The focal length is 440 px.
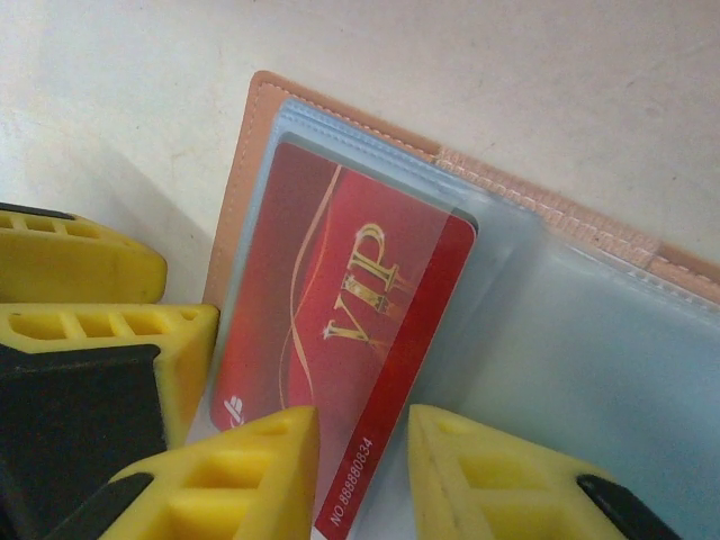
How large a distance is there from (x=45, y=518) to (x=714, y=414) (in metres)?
0.137

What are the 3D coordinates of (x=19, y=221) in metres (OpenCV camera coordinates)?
(-0.109, -0.016, 0.142)

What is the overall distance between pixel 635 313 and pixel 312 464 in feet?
0.207

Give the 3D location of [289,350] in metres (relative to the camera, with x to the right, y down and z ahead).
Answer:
(-0.017, 0.020, 0.110)

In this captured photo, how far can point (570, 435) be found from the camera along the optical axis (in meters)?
0.077

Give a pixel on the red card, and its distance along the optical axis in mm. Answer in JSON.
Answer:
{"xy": [338, 314], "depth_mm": 100}

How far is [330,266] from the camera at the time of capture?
0.328ft

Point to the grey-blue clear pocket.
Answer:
(540, 326)

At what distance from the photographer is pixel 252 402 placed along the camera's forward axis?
0.393 feet

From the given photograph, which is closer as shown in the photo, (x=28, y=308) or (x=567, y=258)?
(x=567, y=258)

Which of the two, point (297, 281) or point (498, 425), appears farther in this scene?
point (297, 281)

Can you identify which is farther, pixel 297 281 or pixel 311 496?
pixel 297 281

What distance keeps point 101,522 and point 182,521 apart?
0.010m

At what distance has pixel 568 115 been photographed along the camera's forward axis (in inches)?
3.15

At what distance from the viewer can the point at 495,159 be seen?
0.088m

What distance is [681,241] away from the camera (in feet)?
0.234

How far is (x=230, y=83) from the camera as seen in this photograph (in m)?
0.132

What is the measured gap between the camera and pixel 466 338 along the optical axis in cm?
8.4

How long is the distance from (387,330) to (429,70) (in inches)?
2.22
